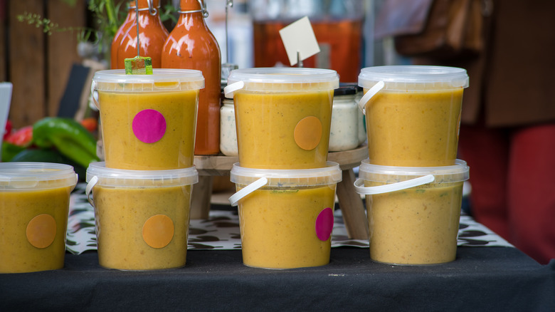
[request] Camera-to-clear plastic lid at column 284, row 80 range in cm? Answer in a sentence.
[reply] The clear plastic lid at column 284, row 80 lies at roughly 110.8 centimeters from the camera.
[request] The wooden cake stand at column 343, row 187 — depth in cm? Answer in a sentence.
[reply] Measured from the camera, the wooden cake stand at column 343, row 187 is 132.6 centimeters away.
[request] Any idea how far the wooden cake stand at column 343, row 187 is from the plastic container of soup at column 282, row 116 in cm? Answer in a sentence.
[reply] The distance separating the wooden cake stand at column 343, row 187 and the plastic container of soup at column 282, row 116 is roughly 24.9 centimeters.
